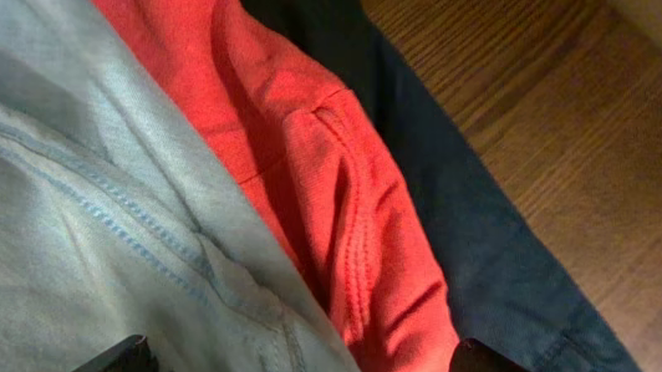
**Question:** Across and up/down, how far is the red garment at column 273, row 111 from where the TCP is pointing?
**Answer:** Approximately 1.0 cm left and 4.6 cm up.

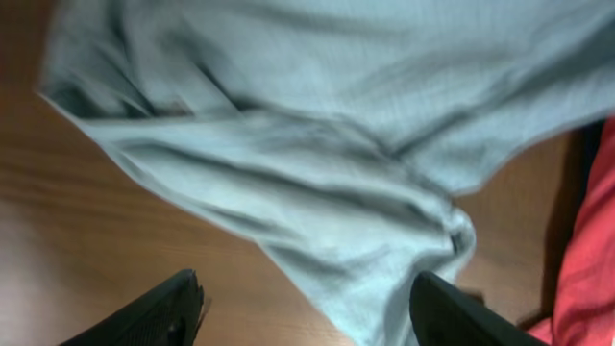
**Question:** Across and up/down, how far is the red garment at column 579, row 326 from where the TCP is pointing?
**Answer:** Approximately 20.2 cm right and 12.7 cm down.

